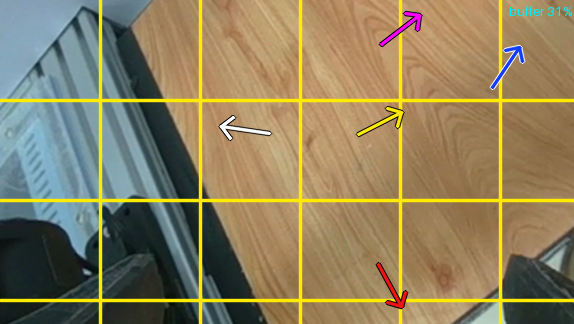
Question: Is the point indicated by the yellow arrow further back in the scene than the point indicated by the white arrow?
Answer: No.

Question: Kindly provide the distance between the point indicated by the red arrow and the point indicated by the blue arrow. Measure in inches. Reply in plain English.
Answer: ~6.2 inches

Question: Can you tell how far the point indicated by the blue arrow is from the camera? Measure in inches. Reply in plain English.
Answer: The camera is 15.2 inches from the point indicated by the blue arrow.

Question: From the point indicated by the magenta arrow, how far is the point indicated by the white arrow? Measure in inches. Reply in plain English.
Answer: I'd say 6.6 inches.

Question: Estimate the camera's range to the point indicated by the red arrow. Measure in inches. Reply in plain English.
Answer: Roughly 15.6 inches.

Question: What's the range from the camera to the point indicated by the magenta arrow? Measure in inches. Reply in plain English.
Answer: About 17.1 inches from the camera.

